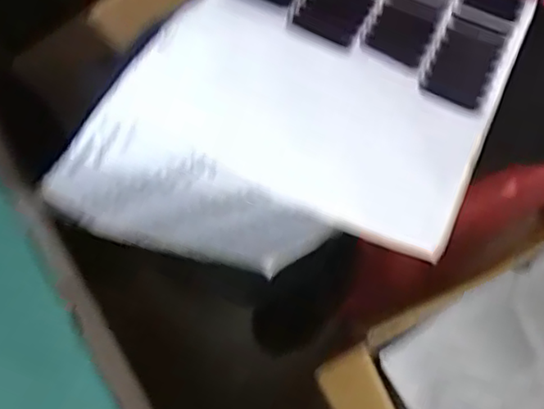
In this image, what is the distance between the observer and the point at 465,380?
57.6 cm

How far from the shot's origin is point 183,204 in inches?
13.81

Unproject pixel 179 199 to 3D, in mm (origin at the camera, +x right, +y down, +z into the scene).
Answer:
(-48, -3, 347)

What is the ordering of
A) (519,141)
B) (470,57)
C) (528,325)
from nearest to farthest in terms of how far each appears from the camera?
1. (470,57)
2. (519,141)
3. (528,325)

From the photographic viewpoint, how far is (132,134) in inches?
12.67

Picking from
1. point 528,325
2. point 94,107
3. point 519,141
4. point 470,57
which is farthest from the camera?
point 528,325

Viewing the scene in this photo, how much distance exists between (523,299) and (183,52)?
1.410 feet

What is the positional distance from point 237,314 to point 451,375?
0.30 m

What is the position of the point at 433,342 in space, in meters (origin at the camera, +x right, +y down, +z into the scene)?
(0.151, 0.129, 0.585)

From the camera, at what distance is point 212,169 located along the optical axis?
33.7 centimetres

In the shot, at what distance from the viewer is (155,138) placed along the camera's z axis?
0.33m

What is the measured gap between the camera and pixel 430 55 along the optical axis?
13.62 inches

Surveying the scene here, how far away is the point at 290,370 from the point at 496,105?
518mm

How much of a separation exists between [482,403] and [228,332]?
324 millimetres

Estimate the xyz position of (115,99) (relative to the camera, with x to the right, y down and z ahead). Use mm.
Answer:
(-74, -51, 318)

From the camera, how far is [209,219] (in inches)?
14.42

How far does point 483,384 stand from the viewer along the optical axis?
1.887 ft

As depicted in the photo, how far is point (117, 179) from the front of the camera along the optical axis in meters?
0.33

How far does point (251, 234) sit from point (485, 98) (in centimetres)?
15.6

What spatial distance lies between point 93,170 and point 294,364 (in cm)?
51.3

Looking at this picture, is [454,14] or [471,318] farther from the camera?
[471,318]

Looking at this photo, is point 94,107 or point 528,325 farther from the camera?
point 528,325
